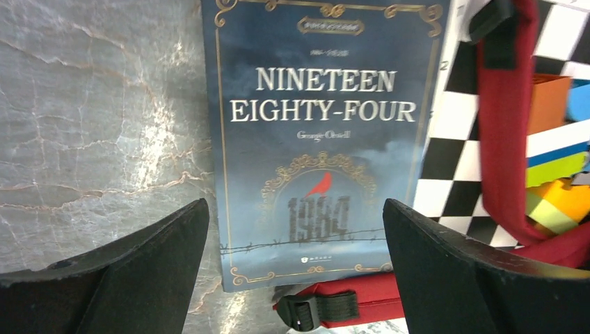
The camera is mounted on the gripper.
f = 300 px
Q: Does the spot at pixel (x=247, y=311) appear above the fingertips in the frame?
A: No.
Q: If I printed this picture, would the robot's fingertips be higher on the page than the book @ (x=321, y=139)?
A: No.
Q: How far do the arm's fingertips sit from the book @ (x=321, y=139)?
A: Distance from the claw tips to the book @ (x=321, y=139) is estimated at 66 millimeters.
